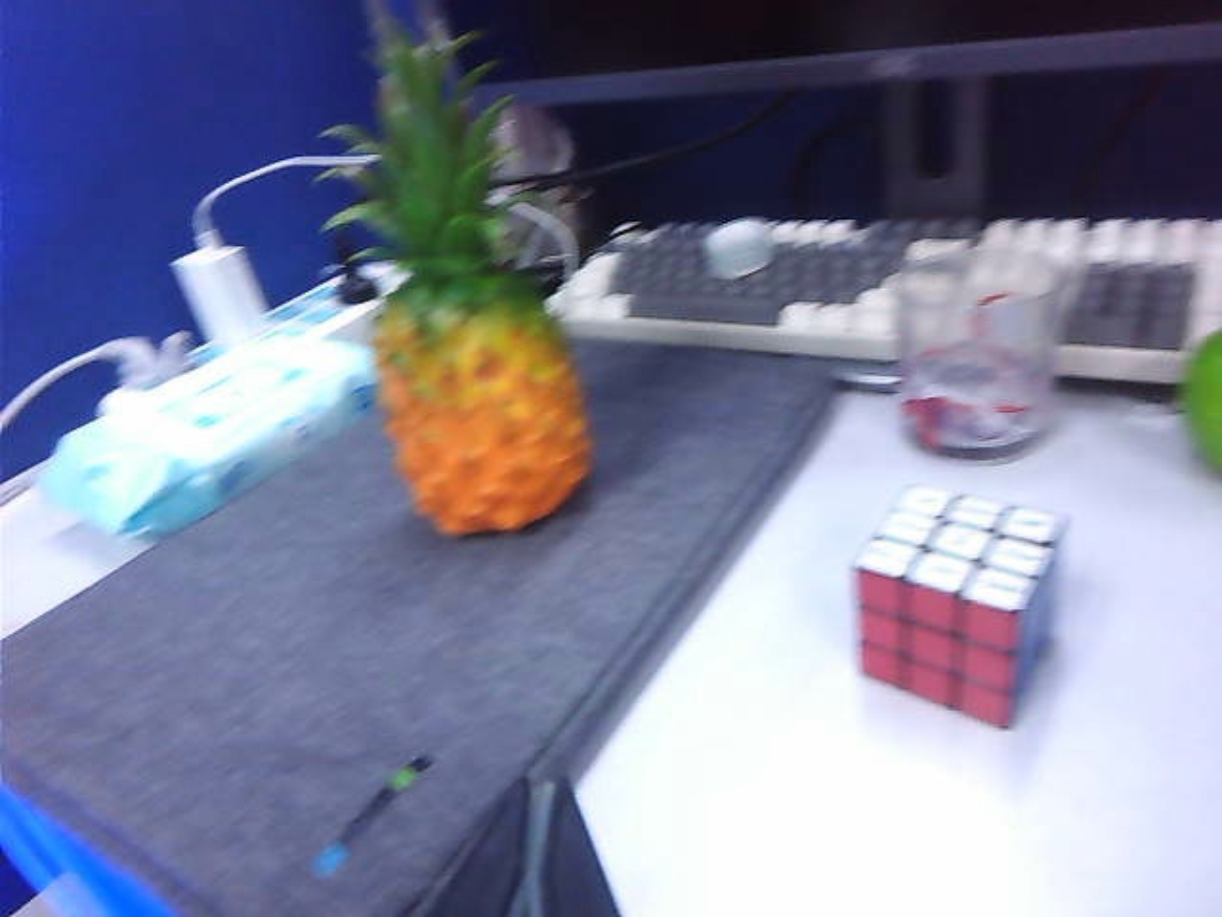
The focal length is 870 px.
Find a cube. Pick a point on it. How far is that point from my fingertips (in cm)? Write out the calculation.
Where the fingertips would meet: at (540, 793), depth: about 9.6 cm
Cube: at (957, 572), depth: about 30.1 cm
Forward = object depth - fingertip depth = 30.1 - 9.6 = 20.5 cm
Right of the fingertips: about 12.5 cm
Down from the fingertips: about 0.3 cm
Straight-line distance = sqrt(forward^2 + right^2 + down^2) = sqrt(20.5^2 + 12.5^2 + 0.3^2) = 24.0 cm
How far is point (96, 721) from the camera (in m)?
0.35
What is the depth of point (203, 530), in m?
0.47
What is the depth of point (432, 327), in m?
0.38
